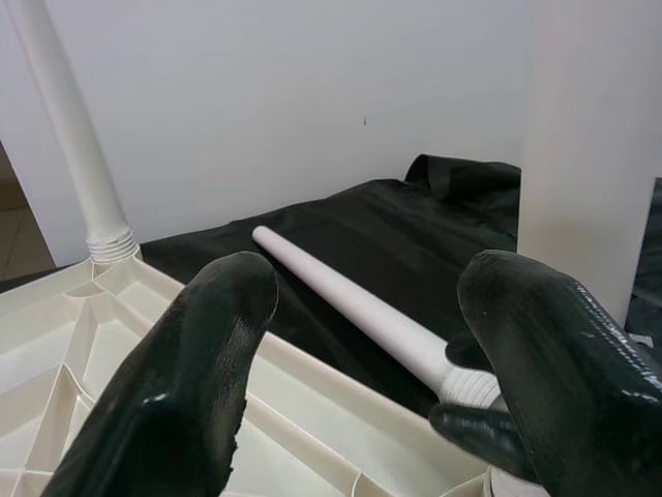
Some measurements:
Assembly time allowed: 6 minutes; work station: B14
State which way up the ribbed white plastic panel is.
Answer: Underside facing up
Between the loose leg at (353, 300) and the surface at (279, 257), what's the distance (metres)?
Answer: 0.139
Does the surface at (418, 353) lie farther from the camera than the loose leg at (353, 300)?
Answer: no
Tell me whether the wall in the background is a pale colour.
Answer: Yes, the wall in the background is pale.
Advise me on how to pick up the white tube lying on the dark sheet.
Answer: Grip it firmly around its middle so it stays balanced and doesn't roll away.
Please tell me the depth of the surface at (350, 218) as seen from the camera. Use metres.
Answer: 0.619
Which of the surface at (396, 470) and the surface at (89, 141) is at the front, depth-wise?
Answer: surface at (396, 470)
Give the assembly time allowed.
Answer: The assembly time allowed is 6 minutes.
